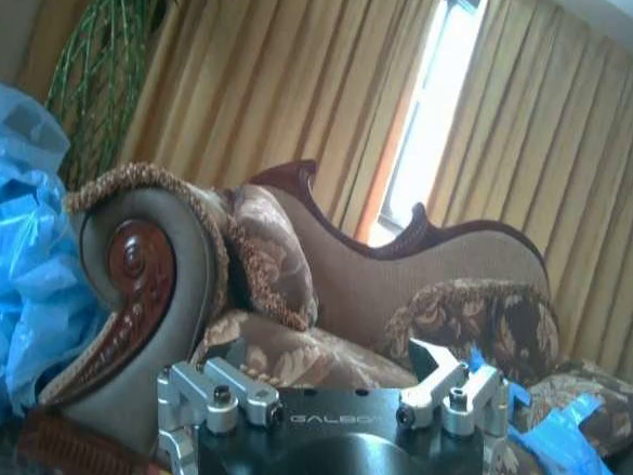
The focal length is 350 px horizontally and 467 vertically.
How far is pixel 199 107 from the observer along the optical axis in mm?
1975

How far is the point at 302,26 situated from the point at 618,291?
2.642 m

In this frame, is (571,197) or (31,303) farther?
(571,197)

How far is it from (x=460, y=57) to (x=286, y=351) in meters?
2.320

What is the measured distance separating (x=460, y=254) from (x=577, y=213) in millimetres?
1346

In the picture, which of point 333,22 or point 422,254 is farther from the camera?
point 333,22

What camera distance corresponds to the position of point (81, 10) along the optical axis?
1854 millimetres

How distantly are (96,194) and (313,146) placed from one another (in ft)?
5.092

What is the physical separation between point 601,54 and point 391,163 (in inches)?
65.95

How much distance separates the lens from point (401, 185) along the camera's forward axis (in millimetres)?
2515

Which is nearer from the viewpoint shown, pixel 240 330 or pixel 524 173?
pixel 240 330

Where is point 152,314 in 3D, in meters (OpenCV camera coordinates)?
(-0.363, 0.127, 0.769)

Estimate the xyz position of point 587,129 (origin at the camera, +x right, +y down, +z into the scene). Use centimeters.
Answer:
(189.6, -57.0, 247.9)

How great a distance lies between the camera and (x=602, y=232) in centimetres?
252.8

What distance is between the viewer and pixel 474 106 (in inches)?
92.96

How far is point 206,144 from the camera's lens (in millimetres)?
2016

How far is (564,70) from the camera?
96.60 inches

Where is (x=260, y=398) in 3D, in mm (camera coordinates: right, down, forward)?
(-22, 47, 136)

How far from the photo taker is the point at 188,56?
6.625ft

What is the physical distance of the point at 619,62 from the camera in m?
2.509

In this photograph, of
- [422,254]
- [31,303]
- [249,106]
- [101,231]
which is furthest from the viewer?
[249,106]

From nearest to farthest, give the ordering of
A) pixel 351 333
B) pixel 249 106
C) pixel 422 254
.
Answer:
1. pixel 351 333
2. pixel 422 254
3. pixel 249 106

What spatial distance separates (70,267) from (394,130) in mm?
1842
